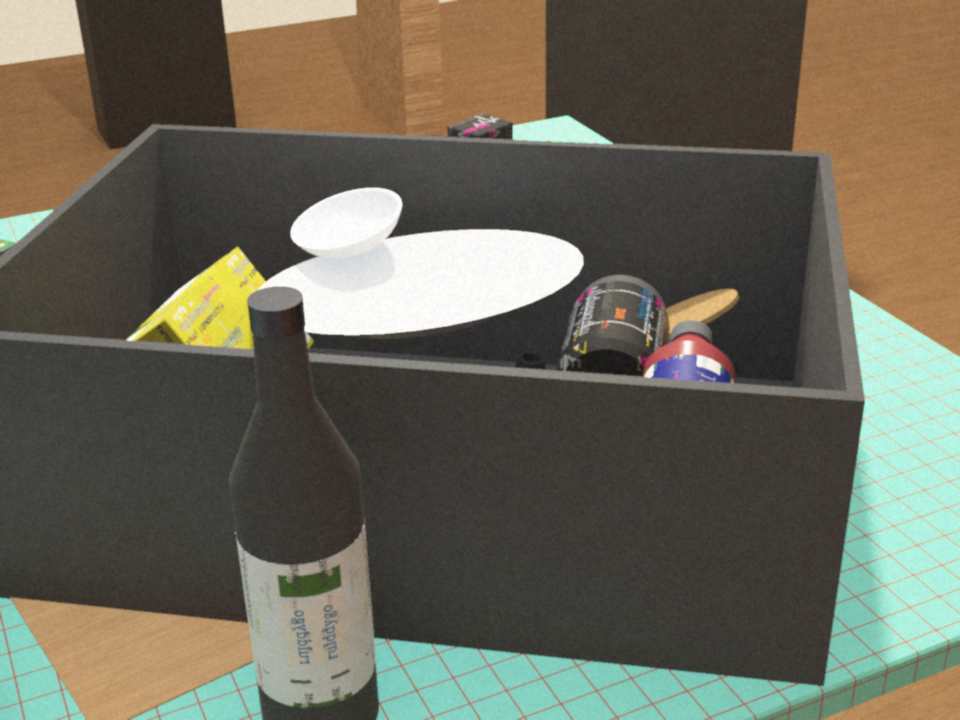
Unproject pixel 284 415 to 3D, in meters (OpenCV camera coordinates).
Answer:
(-0.108, 0.031, 0.724)

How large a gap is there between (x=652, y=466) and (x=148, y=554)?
361 mm

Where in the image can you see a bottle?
(301,534)

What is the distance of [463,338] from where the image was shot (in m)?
1.237

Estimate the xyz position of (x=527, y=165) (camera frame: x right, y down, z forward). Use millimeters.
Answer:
(41, -169, 1140)

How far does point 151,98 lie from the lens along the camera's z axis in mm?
4273

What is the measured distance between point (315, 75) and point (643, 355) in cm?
419.7

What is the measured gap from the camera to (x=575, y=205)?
115.0 cm

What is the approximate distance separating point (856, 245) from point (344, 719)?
9.763ft

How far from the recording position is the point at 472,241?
43.65 inches

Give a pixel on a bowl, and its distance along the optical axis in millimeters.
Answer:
(347,223), 1132 millimeters

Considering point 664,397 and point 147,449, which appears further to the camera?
point 147,449

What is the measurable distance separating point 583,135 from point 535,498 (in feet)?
3.374

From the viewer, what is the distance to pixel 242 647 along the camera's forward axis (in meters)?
0.907

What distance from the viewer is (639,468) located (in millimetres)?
806

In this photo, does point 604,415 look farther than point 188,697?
No

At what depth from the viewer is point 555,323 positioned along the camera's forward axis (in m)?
1.212

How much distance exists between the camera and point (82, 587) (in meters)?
0.941

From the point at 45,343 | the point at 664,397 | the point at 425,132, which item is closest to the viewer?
the point at 664,397
